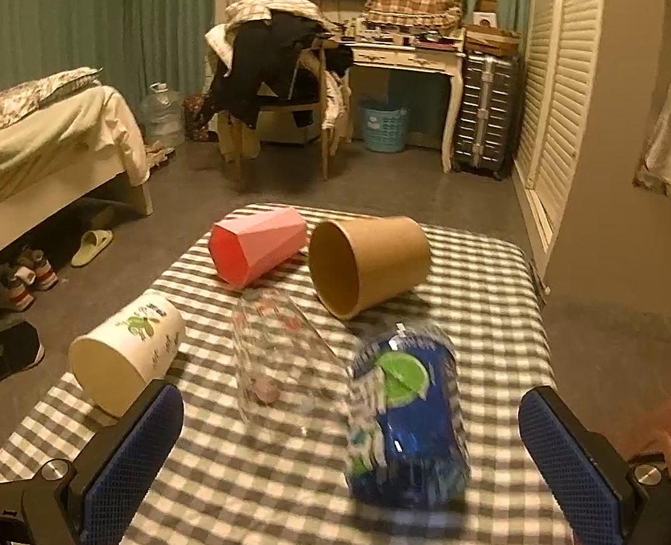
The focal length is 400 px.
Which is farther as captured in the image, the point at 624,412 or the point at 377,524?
the point at 624,412

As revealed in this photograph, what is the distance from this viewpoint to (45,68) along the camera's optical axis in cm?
212.4

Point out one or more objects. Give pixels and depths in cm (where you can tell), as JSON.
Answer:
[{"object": "clear glass", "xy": [275, 351]}, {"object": "pink faceted cup", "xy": [254, 244], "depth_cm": 37.6}, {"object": "white paper cup", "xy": [127, 351], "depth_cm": 22.9}, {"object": "brown paper cup", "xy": [366, 263], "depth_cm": 31.9}, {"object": "blue printed cup", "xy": [408, 418], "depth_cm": 19.5}]

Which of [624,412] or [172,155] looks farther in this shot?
[172,155]

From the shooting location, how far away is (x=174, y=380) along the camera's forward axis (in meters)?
0.29

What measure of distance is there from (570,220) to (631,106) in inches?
16.09

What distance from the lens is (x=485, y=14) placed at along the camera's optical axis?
6.454 ft

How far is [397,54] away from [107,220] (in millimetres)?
1693

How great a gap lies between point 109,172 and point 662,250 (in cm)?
201.4

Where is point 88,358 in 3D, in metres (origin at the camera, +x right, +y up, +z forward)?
(-0.166, -0.058, 0.231)

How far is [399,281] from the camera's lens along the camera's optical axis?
1.138 ft

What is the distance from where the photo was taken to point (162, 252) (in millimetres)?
1417

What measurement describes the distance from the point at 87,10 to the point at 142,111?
45.99 inches

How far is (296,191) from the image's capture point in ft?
6.25

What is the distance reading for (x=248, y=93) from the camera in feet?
4.95

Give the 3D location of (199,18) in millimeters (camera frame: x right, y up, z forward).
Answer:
(-1101, 1999, 2609)

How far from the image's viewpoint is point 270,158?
232.1 cm
